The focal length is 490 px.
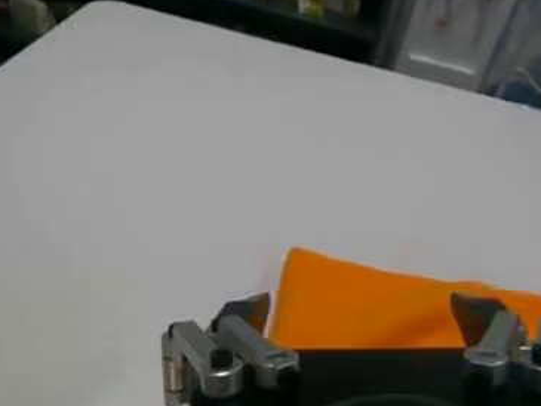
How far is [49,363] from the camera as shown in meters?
0.26

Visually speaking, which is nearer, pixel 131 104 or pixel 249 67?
pixel 131 104

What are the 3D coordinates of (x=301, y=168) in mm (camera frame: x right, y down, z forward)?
(28, -30, 418)

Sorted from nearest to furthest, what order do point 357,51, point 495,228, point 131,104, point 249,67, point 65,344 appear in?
point 65,344 < point 495,228 < point 131,104 < point 249,67 < point 357,51

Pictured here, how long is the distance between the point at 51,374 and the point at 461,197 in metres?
0.34

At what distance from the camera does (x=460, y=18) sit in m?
1.43

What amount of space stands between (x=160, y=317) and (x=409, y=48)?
4.659 ft

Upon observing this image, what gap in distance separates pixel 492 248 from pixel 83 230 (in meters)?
0.30

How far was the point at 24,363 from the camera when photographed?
26.2cm

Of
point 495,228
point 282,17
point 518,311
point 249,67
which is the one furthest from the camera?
point 282,17

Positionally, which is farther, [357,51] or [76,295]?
[357,51]

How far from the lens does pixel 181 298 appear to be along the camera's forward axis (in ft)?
0.99

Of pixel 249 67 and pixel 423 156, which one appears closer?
pixel 423 156

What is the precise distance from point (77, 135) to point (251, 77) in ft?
0.63

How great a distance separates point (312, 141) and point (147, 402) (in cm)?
27.0

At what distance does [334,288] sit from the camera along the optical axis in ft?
1.02

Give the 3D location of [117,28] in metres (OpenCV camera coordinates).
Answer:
(-0.163, -0.190, 0.555)

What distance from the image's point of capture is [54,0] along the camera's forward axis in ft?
6.26

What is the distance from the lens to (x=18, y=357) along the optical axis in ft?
0.86

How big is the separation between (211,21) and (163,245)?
169.8cm

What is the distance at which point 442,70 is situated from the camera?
1521 millimetres

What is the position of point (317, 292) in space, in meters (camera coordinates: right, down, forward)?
(0.031, 0.056, 0.308)

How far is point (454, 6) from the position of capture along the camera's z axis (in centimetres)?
140.4
